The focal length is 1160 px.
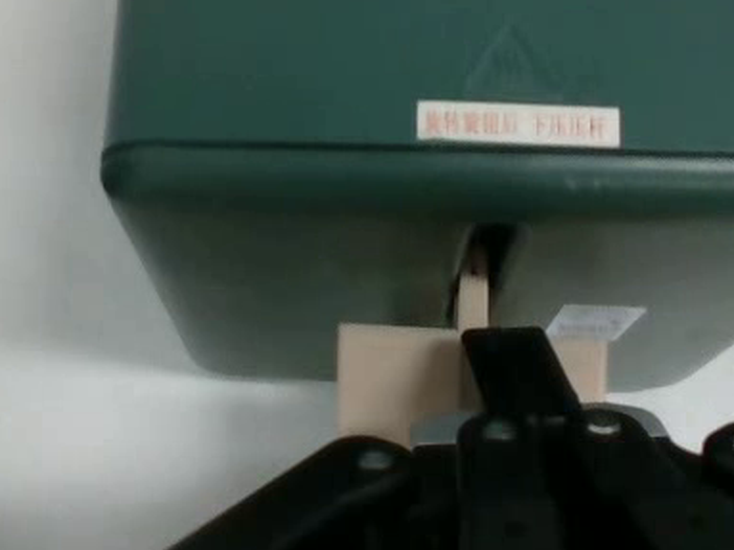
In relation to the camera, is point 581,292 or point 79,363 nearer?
point 581,292

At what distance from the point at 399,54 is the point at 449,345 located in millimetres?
50

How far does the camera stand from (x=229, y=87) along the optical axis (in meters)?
0.18

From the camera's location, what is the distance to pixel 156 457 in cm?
31.9

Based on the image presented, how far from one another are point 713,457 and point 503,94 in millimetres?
62

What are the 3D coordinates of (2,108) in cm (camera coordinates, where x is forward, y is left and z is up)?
(34.8, 11.0, 5.1)

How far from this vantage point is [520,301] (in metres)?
0.22

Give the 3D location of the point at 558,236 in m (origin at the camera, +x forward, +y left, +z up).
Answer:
(0.188, -0.031, 0.006)

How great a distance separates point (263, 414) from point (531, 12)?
0.17m

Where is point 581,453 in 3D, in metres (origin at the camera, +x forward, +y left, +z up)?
(0.145, -0.026, -0.022)

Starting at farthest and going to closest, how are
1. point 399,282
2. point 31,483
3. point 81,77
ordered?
1. point 81,77
2. point 31,483
3. point 399,282

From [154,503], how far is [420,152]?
17.5cm

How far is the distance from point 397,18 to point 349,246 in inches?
1.55

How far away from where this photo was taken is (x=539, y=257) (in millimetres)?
198

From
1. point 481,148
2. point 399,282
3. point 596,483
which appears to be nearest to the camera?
point 596,483

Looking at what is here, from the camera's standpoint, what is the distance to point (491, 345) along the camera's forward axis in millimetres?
184

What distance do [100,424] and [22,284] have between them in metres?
0.05

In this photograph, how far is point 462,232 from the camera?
187mm

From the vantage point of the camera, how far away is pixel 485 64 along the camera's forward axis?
17.8 cm

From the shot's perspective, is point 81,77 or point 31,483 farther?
point 81,77

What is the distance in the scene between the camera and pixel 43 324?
32.9cm

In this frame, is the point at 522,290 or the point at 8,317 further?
the point at 8,317

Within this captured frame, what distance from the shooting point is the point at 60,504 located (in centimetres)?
31.4
